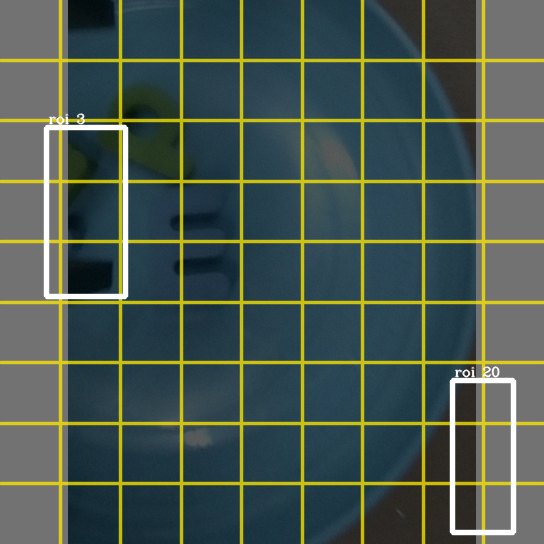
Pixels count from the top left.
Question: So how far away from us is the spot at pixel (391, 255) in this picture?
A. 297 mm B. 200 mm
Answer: B.

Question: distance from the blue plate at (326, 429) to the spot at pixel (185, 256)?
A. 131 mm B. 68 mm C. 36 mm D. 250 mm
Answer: B.

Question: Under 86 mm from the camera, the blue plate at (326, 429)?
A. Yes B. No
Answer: B.

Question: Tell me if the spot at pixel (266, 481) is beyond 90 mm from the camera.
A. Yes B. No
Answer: A.

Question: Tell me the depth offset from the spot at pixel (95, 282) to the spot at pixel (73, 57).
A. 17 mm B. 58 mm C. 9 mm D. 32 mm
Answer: B.

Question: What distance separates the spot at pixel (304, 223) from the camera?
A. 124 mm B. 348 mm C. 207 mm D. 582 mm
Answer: C.

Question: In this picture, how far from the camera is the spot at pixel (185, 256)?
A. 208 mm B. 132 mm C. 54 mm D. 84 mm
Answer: A.

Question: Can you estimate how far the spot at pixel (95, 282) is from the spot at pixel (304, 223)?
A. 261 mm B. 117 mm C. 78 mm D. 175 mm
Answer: C.

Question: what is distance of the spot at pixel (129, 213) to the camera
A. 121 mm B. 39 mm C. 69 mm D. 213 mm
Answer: D.

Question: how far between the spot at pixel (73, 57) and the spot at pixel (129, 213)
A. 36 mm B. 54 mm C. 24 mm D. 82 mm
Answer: B.

